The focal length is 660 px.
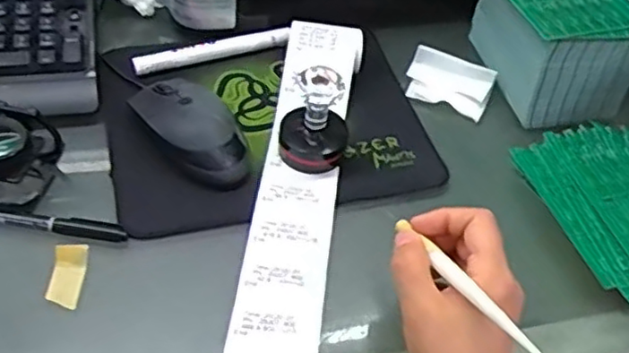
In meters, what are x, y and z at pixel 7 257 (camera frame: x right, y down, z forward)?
(-0.200, 0.053, 0.431)

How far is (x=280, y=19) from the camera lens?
61.8cm

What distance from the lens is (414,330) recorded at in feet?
1.216

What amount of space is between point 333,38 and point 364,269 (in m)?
0.211

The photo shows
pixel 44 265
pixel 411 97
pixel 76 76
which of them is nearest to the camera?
pixel 44 265

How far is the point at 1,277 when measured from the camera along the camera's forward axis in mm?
424

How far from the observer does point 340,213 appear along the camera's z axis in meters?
0.489

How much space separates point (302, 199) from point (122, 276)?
0.457 feet

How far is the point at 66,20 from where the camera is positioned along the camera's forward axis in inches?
22.03

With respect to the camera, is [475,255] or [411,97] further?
[411,97]

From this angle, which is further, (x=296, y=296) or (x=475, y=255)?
(x=296, y=296)

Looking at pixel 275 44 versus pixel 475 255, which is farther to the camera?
pixel 275 44

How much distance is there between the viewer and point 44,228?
446 mm

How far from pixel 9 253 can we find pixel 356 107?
0.971ft

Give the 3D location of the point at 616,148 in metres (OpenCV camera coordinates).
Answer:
(0.238, -0.022, 0.521)

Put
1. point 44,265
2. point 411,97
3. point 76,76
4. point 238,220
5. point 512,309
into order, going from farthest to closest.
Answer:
point 411,97, point 76,76, point 238,220, point 44,265, point 512,309

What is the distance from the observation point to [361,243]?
1.587 ft

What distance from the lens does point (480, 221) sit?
1.278 ft

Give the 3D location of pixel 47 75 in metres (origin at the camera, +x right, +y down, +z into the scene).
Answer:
(-0.212, -0.080, 0.525)

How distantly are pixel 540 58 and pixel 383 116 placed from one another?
134 mm

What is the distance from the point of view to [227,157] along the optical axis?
19.49 inches

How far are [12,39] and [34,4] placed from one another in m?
0.040

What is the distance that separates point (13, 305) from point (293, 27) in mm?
315
